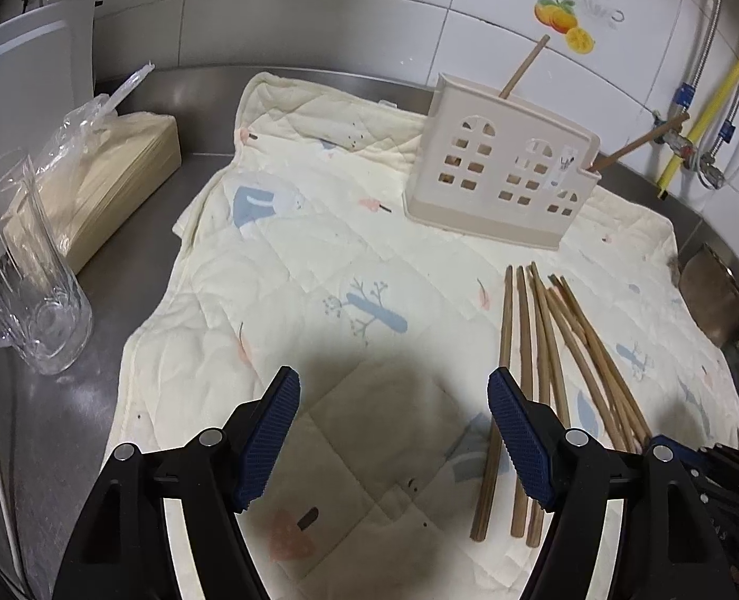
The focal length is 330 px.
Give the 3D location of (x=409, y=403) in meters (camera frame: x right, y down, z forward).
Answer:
(0.023, 0.061, 0.184)

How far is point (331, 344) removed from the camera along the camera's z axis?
0.20 m

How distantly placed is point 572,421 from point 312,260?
0.751 feet

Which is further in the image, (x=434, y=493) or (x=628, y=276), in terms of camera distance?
(x=628, y=276)

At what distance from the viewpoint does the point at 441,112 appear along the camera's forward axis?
0.23m

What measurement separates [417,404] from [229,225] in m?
0.20

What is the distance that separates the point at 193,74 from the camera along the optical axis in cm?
28.1

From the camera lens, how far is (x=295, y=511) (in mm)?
130

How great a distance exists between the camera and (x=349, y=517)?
0.13 meters

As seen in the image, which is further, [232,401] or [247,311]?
[247,311]

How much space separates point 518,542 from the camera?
129mm

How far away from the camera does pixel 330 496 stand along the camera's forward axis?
0.14m

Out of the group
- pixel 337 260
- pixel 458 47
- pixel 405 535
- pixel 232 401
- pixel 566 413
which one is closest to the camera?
pixel 405 535

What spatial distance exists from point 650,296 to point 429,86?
1.336 ft

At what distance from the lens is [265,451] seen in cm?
8.2

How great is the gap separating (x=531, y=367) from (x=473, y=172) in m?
0.18

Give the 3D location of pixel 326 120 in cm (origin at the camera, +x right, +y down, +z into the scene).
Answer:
(-5.1, -19.7, 31.8)

